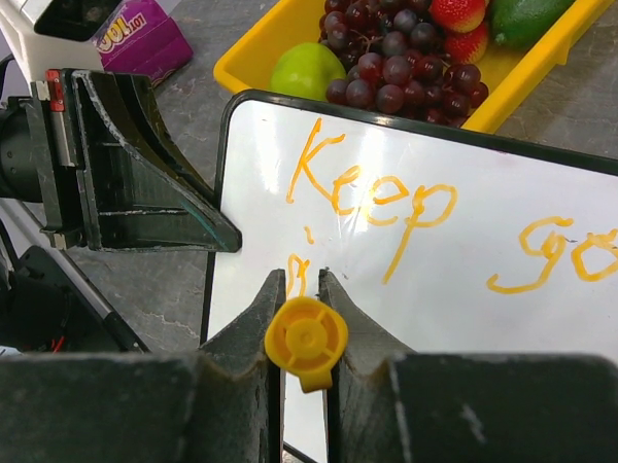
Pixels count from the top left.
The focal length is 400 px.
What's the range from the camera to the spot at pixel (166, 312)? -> 36.1 centimetres
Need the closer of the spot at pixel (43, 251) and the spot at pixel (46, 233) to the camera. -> the spot at pixel (46, 233)
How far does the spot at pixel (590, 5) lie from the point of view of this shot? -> 27.6 centimetres
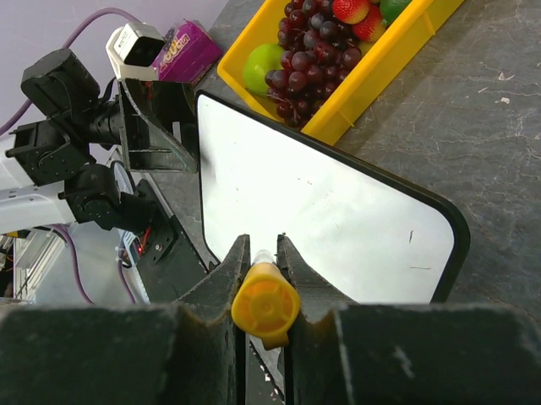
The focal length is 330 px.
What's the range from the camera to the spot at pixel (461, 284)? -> 26.8 centimetres
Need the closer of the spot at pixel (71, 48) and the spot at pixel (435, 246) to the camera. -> the spot at pixel (435, 246)
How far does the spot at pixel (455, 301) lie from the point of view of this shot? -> 26.8 centimetres
